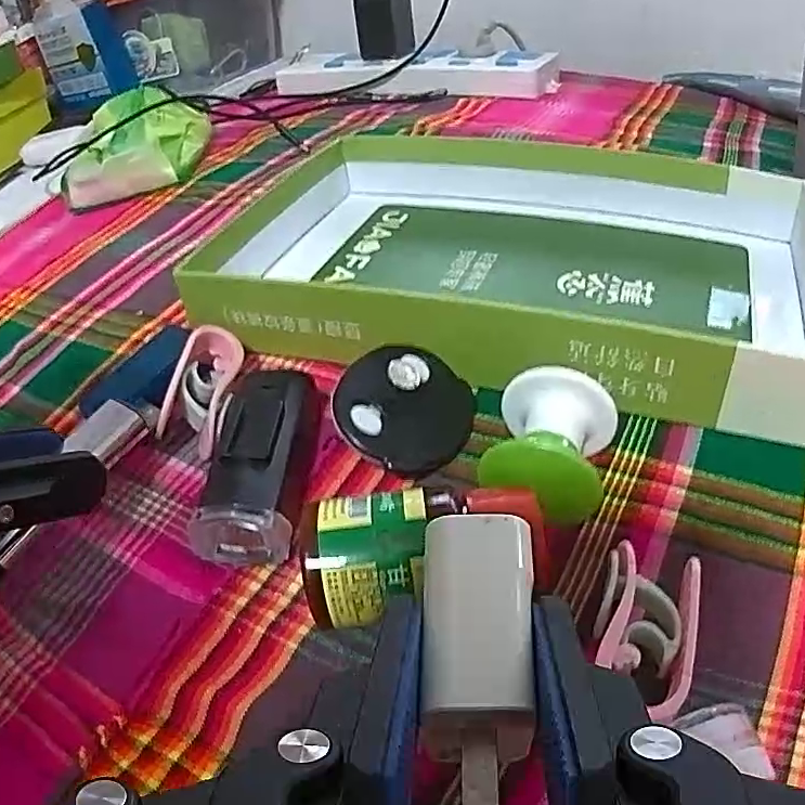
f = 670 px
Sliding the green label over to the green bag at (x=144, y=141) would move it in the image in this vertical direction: up.
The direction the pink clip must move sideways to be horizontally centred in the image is left.
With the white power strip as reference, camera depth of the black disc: closer.
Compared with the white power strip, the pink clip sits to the right in the photo.
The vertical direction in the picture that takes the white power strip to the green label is down.
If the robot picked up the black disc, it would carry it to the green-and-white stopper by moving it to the right in the frame.
